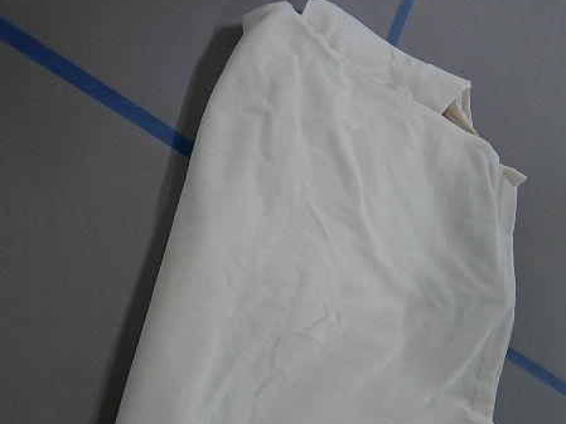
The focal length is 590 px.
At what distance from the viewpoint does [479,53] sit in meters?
0.488

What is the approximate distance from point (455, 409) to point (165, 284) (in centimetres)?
24.2

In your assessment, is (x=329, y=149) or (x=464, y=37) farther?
(x=464, y=37)

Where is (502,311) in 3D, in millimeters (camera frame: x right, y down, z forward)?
(170, 77, 452)

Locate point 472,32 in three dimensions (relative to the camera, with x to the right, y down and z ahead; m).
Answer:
(0.154, -0.147, 0.485)

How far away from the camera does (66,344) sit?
0.933ft

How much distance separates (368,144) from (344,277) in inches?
3.64

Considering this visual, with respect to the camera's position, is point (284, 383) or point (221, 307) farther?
point (284, 383)

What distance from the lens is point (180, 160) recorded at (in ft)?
1.082

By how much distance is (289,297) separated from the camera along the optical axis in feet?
1.151

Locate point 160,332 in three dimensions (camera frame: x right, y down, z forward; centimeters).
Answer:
(-6.3, 6.2, 29.8)

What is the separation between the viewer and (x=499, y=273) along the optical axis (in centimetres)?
45.7

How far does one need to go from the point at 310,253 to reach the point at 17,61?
0.192 m

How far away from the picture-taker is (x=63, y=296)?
28.6cm

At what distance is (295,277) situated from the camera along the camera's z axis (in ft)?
1.162

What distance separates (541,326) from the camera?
19.77 inches

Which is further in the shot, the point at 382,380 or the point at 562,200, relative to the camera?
the point at 562,200

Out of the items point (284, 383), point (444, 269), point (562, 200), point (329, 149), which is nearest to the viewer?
point (284, 383)

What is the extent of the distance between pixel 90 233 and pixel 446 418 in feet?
0.918

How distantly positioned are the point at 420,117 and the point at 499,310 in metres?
0.162

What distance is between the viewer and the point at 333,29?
0.389 m

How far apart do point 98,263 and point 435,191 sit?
251 mm

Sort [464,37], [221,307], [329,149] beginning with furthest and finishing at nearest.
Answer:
[464,37]
[329,149]
[221,307]
